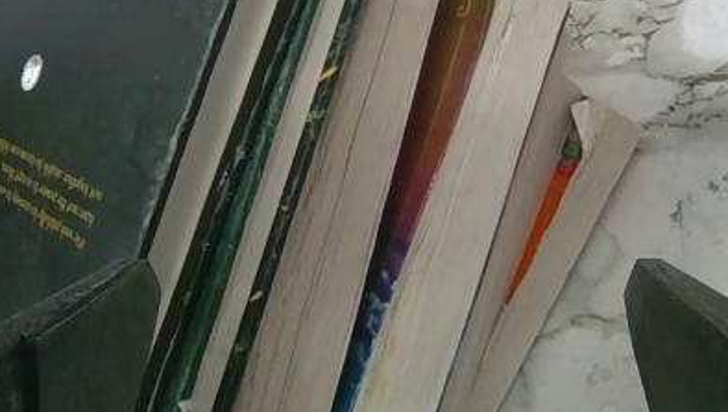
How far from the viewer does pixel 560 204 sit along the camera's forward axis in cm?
29.4

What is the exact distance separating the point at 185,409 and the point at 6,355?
8.1 cm

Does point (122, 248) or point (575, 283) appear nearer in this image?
point (122, 248)

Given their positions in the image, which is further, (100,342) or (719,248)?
(719,248)

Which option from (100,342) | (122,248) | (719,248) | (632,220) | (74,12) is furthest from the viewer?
(632,220)

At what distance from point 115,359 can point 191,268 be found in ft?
0.146

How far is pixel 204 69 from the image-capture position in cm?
16.2

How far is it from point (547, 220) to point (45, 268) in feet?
0.589

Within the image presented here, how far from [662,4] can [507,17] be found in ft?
0.463

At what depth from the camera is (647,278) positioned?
133 mm

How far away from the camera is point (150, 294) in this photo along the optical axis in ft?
0.484

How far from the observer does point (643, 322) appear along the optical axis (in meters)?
0.135

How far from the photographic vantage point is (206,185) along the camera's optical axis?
17.0 cm

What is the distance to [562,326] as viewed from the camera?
335mm

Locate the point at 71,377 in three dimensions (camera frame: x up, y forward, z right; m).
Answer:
(-0.024, 0.114, -0.040)

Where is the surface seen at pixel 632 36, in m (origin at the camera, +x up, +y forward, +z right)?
(0.074, 0.337, 0.117)

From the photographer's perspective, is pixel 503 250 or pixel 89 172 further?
pixel 503 250

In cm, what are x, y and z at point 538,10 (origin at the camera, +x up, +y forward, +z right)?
(5.9, 23.5, 5.3)

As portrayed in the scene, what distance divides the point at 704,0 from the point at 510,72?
0.140 metres

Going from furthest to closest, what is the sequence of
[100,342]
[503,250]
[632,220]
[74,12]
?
1. [632,220]
2. [503,250]
3. [74,12]
4. [100,342]

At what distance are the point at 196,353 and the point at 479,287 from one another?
0.342 ft

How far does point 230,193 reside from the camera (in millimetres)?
176

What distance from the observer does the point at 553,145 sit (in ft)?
0.957
